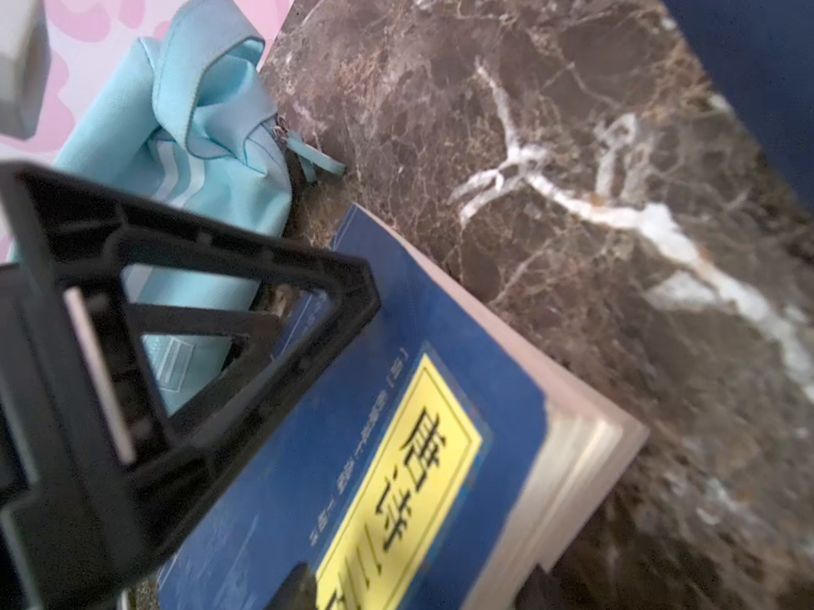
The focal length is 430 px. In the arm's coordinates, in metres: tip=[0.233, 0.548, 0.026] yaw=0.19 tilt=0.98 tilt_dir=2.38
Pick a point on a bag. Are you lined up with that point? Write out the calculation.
Bag: at (171, 138)
Where the gripper would land if it went straight down: (411, 556)
Gap right in the image ≈ -0.118 m
Gap up in the image ≈ 0.145 m
Image right, in the arm's axes = (cos(yaw), sin(yaw)) = (cos(0.19), sin(0.19)) = (0.982, 0.189)
Image up, in the arm's axes = (-sin(yaw), cos(yaw)) = (-0.189, 0.982)
Move = gap right * image right + gap up * image up = -0.118 * (0.982, 0.189) + 0.145 * (-0.189, 0.982) = (-0.143, 0.120) m
New position = tip + move = (0.233, 0.548) + (-0.143, 0.120) = (0.090, 0.668) m
Distance to move = sqrt((-0.143)^2 + 0.120^2) = 0.187 m
Lined up (within 0.02 m)? 0.187 >= 0.02, so no
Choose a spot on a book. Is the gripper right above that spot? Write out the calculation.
Book: at (445, 459)
Where the gripper would land if it went straight down: (411, 556)
Gap right in the image ≈ 0.008 m
Gap up in the image ≈ 0.019 m
Image right, in the arm's axes = (cos(yaw), sin(yaw)) = (cos(0.19), sin(0.19)) = (0.982, 0.189)
Image up, in the arm's axes = (-sin(yaw), cos(yaw)) = (-0.189, 0.982)
Move = gap right * image right + gap up * image up = 0.008 * (0.982, 0.189) + 0.019 * (-0.189, 0.982) = (0.004, 0.020) m
New position = tip + move = (0.233, 0.548) + (0.004, 0.020) = (0.237, 0.568) m
Distance to move = sqrt(0.004^2 + 0.020^2) = 0.02040 m
Lined up (within 0.02 m)? 0.02040 >= 0.02, so no
